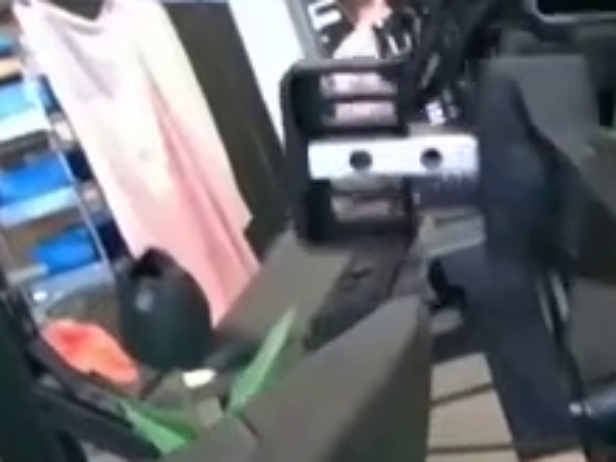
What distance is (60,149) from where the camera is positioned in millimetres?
4915

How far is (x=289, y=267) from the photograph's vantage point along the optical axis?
1406 mm

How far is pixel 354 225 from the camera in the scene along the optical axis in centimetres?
25.9

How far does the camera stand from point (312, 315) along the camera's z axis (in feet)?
3.507

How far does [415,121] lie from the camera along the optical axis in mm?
258

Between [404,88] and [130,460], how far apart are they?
0.412m

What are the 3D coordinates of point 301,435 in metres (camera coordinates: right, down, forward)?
(0.000, 0.016, 0.074)

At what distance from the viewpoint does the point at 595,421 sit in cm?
52.1

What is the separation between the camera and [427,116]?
0.258 metres

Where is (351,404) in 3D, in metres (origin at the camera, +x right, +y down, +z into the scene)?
(0.004, 0.015, 0.080)

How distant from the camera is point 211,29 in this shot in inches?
200.41

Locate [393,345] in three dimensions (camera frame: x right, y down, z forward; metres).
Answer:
(0.009, 0.012, 0.092)

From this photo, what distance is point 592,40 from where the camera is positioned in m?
0.231
